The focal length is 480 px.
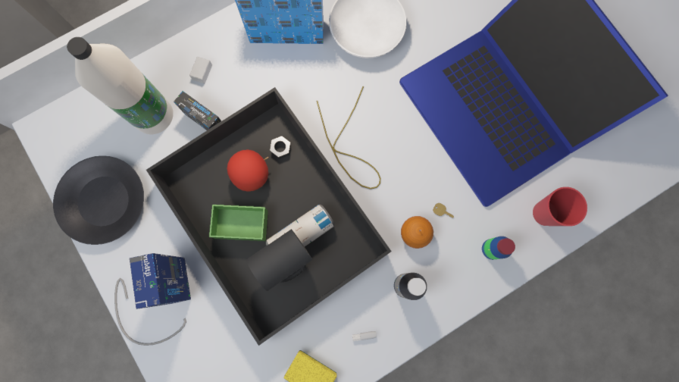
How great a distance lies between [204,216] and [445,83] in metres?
0.582

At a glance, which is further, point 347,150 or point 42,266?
point 42,266

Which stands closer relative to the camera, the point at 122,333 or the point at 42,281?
the point at 122,333

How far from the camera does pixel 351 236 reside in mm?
993

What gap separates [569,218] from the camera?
953 millimetres

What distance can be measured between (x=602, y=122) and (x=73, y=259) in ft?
5.209

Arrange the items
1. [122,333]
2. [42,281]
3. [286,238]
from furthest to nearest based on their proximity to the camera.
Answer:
[42,281] → [122,333] → [286,238]

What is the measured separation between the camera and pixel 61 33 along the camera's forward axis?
1503 millimetres

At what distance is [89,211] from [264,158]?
1.224ft

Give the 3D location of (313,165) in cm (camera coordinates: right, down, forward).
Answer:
(-5.5, -5.3, 101.9)

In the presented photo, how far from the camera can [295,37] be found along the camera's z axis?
41.03 inches

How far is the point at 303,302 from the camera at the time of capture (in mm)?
968

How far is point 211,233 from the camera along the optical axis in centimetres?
95.1

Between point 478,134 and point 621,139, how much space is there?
0.310m

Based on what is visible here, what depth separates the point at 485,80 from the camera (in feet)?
3.433

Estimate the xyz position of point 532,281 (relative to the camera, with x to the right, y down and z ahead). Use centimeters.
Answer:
(64.2, 30.2, 161.4)

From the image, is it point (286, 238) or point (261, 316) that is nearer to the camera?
point (286, 238)

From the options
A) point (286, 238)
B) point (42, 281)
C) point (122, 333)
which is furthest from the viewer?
point (42, 281)

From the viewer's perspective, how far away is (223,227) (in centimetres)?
99.0

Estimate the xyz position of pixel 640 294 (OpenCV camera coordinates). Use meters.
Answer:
(1.001, 0.344, 1.611)

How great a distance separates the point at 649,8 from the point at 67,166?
1323 millimetres

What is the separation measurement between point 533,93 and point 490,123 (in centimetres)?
11.3

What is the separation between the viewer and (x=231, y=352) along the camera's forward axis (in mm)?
952
